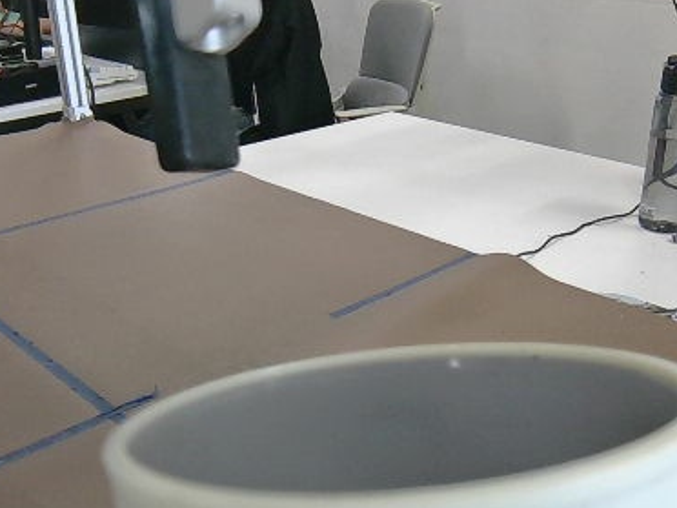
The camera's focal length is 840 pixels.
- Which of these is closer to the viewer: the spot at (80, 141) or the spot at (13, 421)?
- The spot at (13, 421).
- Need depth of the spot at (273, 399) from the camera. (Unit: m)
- 0.17 m.
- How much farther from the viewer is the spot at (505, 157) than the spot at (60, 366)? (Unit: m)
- 0.86 m.
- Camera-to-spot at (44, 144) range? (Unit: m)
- 1.26 m.
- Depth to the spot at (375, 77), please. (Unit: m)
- 2.71 m.
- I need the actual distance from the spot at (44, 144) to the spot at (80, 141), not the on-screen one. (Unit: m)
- 0.05 m.
